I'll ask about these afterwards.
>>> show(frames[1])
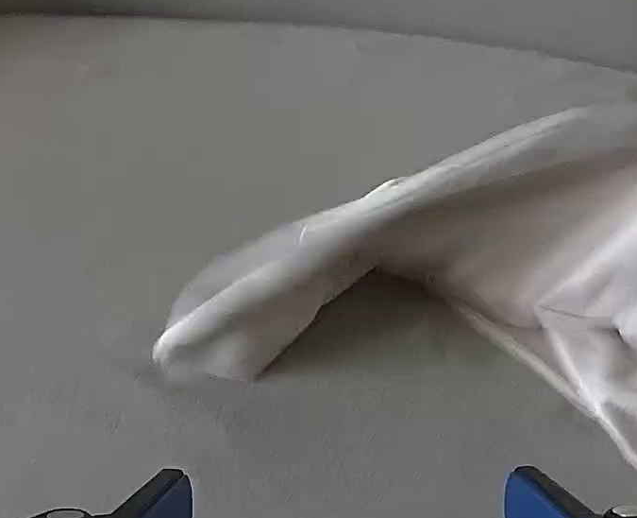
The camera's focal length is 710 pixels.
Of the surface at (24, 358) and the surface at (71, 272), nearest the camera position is the surface at (24, 358).
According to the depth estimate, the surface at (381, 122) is 0.47 metres from the camera.
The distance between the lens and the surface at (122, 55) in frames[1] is 0.51 metres.
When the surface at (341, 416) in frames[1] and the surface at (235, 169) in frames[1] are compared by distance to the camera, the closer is the surface at (341, 416) in frames[1].
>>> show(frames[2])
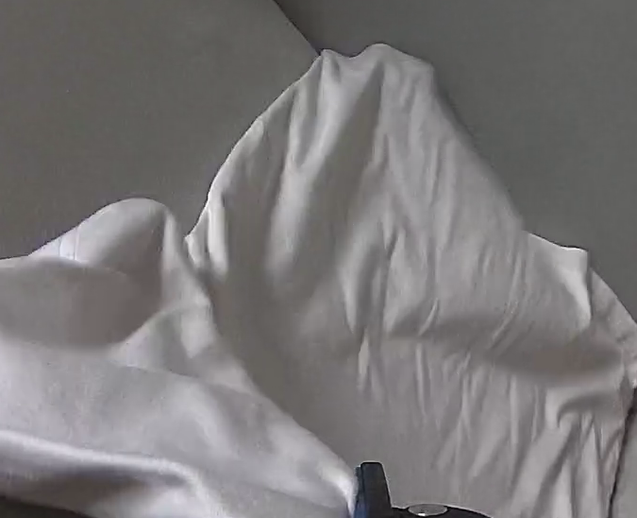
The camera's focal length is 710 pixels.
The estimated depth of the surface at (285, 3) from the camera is 0.47 metres.
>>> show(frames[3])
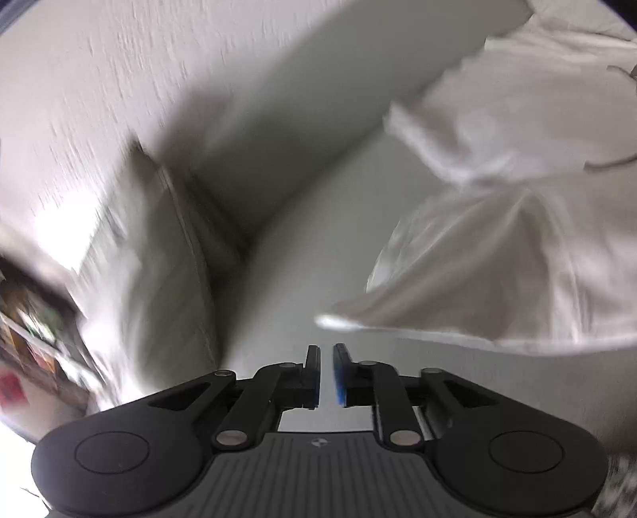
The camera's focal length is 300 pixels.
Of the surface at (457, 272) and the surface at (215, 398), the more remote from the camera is the surface at (457, 272).
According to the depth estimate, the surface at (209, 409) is 0.07 metres from the camera.
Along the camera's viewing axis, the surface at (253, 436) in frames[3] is 0.06 metres out.
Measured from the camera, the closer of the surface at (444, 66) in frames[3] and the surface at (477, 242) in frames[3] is the surface at (477, 242) in frames[3].
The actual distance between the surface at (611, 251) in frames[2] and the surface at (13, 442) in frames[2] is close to 0.51 metres.
